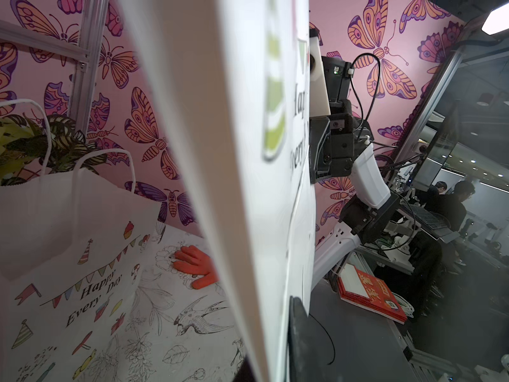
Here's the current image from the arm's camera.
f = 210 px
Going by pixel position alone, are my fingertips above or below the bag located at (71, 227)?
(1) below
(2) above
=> 1
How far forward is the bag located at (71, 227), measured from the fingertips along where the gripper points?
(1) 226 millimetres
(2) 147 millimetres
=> 1
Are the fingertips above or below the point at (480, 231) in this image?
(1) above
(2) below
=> 2
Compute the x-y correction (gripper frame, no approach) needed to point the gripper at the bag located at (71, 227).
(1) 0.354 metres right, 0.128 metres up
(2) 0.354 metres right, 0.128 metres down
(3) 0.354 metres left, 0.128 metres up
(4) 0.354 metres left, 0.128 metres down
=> 4
